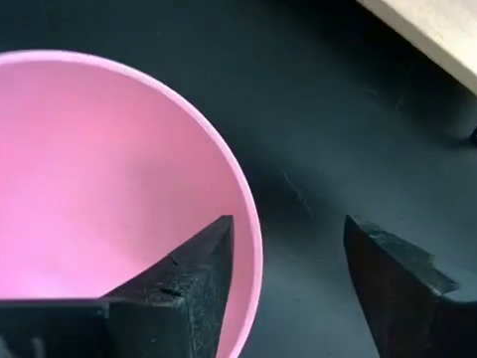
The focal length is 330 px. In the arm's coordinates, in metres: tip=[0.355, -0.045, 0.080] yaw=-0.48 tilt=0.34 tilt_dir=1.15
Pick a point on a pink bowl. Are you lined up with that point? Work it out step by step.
Pink bowl: at (69, 189)
Going straight down, the gripper lands at: (290, 210)
Error right in the picture ≈ -0.113 m
Error up in the picture ≈ 0.013 m
Picture right, in the arm's axes = (cos(yaw), sin(yaw)) = (cos(-0.48), sin(-0.48)) = (0.887, -0.462)
Picture up, in the arm's axes = (-sin(yaw), cos(yaw)) = (0.462, 0.887)
Move = error right * picture right + error up * picture up = -0.113 * (0.887, -0.462) + 0.013 * (0.462, 0.887) = (-0.094, 0.064) m
Target = tip + move = (0.355, -0.045) + (-0.094, 0.064) = (0.261, 0.019) m
Distance to move = sqrt((-0.094)^2 + 0.064^2) = 0.114 m
Lined up (within 0.02 m)? 0.114 >= 0.02, so no
